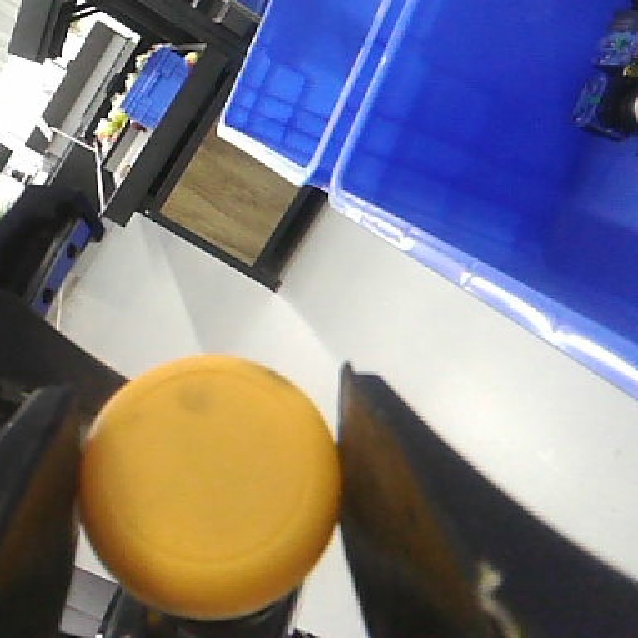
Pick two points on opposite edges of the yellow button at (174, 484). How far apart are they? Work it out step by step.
Physical span ≈ 3.3 cm
Edge pixels: (83, 476), (338, 499)
Span in the image = √((338 - 83)² + (499 - 476)²) = 256 px
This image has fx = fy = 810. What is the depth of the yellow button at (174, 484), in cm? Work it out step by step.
Distance from the camera = focal length × physical span / span in the image = 810 × 3.3 / 256 = 10.4 cm
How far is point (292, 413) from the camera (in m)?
0.112
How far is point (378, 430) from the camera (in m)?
0.096
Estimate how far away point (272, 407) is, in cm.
11.2
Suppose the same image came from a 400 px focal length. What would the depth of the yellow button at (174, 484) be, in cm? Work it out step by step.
Distance from the camera = focal length × physical span / span in the image = 400 × 3.3 / 256 = 5.2 cm
